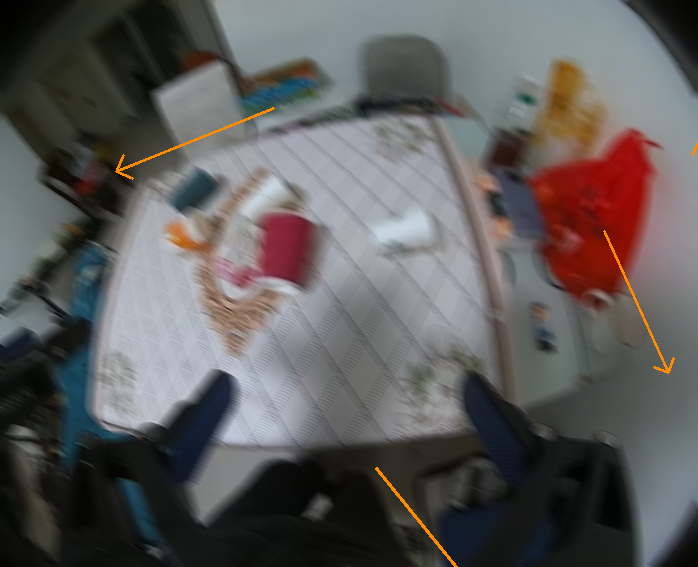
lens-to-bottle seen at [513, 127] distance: 37.0 cm
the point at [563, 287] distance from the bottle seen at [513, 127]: 32.4 cm
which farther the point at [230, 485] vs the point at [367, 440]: the point at [230, 485]
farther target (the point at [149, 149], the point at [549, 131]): the point at [149, 149]
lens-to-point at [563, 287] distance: 38.9 cm
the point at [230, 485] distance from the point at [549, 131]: 168.7 cm
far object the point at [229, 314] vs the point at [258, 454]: the point at [258, 454]
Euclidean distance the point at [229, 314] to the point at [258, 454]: 89.5 cm
